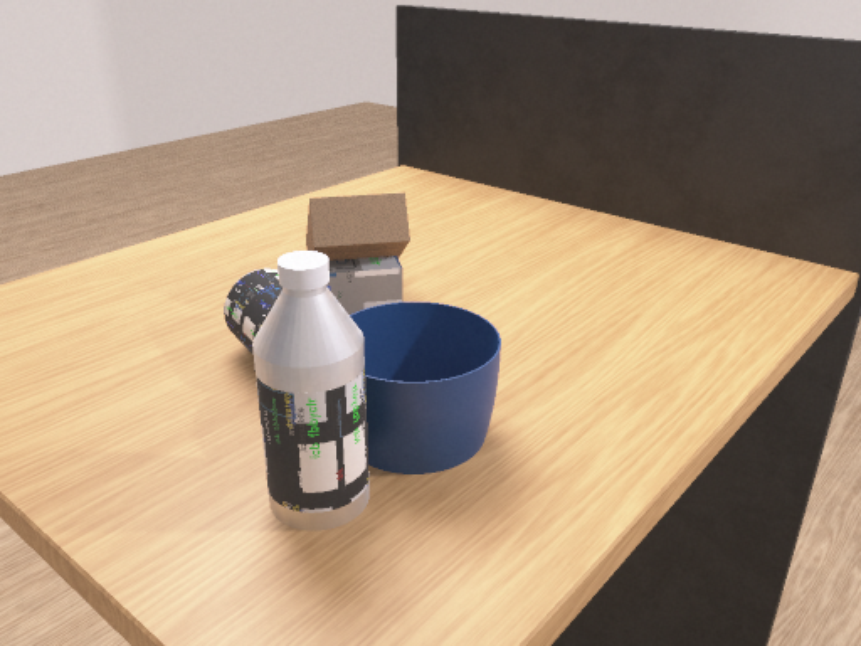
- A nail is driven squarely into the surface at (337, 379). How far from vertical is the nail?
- approximately 90°
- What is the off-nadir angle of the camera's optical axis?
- approximately 63°
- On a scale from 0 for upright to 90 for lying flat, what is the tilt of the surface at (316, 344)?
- approximately 31°
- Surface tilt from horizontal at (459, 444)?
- approximately 81°
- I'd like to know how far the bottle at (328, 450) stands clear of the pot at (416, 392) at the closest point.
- approximately 0.005 m
